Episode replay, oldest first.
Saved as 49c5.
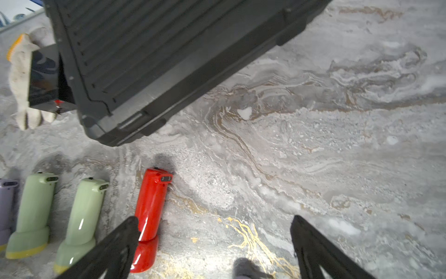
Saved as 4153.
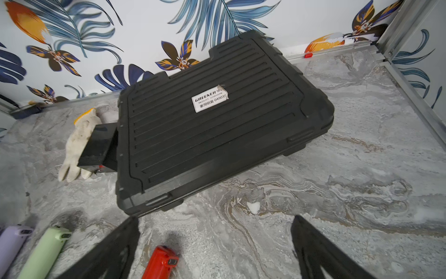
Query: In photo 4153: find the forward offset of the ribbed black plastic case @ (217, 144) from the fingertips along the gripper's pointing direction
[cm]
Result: About 14.9 cm along the axis.
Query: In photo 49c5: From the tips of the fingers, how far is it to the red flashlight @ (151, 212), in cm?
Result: roughly 15.5 cm
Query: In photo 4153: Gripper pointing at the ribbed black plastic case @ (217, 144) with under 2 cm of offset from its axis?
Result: No.
